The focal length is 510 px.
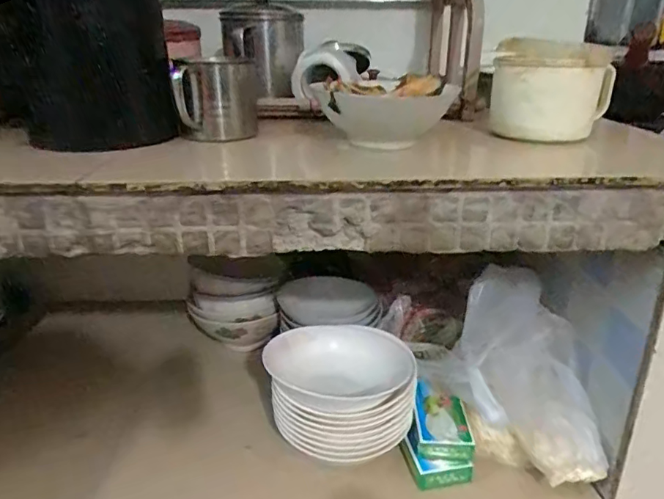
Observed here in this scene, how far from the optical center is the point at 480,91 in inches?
27.83

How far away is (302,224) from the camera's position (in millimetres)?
446

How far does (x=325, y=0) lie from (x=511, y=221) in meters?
0.53

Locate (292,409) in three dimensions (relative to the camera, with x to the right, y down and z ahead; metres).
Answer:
(-0.045, 0.182, 0.580)

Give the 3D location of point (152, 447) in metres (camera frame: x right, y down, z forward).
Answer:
(-0.237, 0.261, 0.673)

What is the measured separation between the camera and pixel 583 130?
560mm

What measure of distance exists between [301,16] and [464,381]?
0.56 metres

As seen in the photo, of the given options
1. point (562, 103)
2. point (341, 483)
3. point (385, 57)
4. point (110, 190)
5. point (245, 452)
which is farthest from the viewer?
point (385, 57)

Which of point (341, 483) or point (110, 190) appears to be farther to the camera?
point (341, 483)

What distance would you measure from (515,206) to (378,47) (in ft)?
2.33

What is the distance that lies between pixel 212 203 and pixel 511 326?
0.41 metres

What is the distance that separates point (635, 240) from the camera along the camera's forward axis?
46.7 centimetres

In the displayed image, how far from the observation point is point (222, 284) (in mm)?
759

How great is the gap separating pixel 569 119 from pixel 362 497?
1.551 feet

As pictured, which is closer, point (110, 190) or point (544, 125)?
point (110, 190)

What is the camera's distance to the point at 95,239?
43.3 cm

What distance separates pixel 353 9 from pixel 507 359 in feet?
2.06

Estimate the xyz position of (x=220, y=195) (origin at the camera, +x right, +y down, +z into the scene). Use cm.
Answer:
(-9.2, -4.4, 42.1)

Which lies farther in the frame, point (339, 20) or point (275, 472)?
point (339, 20)

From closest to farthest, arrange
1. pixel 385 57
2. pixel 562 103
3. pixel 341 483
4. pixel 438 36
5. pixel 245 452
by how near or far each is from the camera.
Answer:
pixel 562 103 < pixel 341 483 < pixel 245 452 < pixel 438 36 < pixel 385 57

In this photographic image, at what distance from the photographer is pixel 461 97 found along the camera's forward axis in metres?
0.68

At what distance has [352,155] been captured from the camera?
714mm

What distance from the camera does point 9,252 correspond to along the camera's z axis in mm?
439
